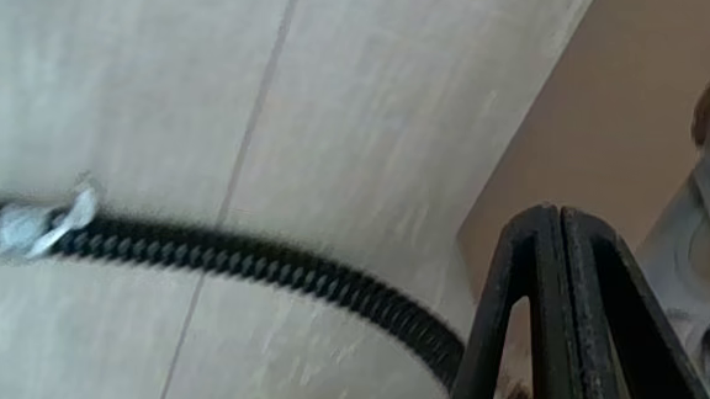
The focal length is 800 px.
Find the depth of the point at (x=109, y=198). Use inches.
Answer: 15.6in
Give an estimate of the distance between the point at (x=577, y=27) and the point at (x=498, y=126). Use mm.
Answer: 60mm
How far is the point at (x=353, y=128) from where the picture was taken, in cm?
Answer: 38.4cm
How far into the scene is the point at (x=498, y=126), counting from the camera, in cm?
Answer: 38.6cm
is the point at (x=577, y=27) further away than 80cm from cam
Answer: No
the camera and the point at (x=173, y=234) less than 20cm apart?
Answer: No
